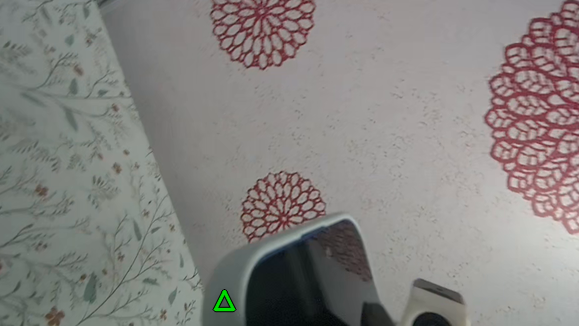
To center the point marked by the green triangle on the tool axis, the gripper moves 2 centimetres left and 3 centimetres up.
